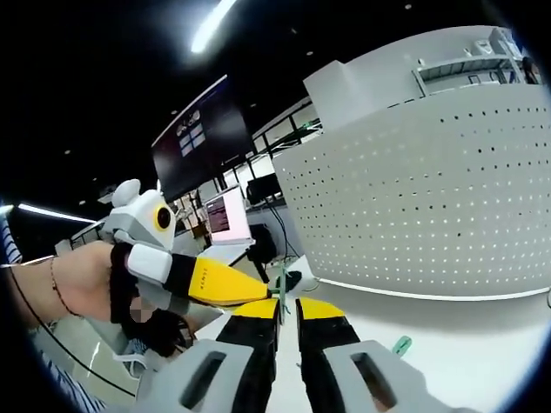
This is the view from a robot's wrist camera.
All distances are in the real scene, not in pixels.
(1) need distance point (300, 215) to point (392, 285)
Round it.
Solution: 0.28 m
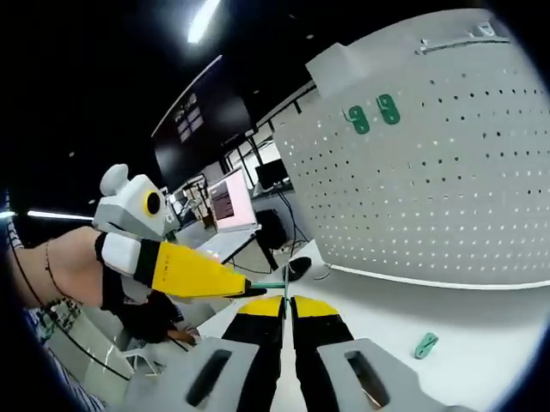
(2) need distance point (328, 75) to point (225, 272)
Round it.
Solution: 3.14 m
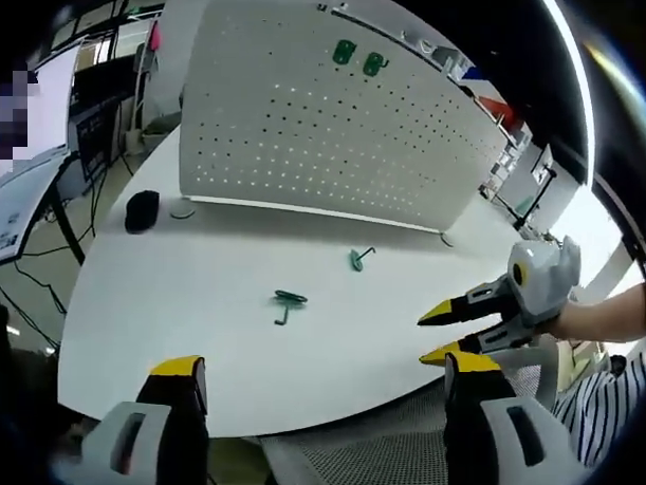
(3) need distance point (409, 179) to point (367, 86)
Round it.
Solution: 0.23 m
